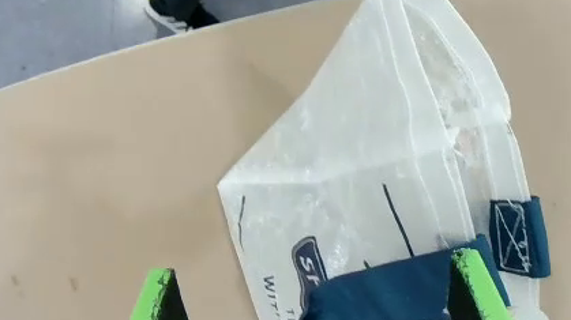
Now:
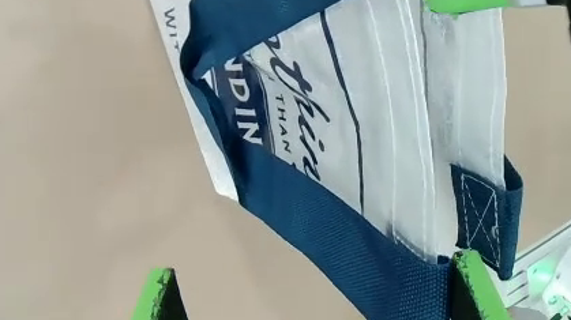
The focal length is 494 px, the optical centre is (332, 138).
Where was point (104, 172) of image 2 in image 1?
out of view
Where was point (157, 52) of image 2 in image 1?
[241, 298]
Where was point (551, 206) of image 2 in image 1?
out of view
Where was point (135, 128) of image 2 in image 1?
out of view
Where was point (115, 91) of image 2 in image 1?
out of view
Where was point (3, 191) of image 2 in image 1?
out of view
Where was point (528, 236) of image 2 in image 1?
out of view
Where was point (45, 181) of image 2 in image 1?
out of view
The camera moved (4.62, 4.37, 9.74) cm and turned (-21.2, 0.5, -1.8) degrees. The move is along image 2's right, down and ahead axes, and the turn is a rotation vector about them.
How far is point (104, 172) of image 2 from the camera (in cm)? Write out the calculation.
Match in image 1: out of view, so can't triangulate
Depth by eye ≈ 36.9 cm
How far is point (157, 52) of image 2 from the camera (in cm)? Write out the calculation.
Match in image 1: (241, 298)
Lens distortion: too large to triangulate
Depth by eye ≈ 36.1 cm
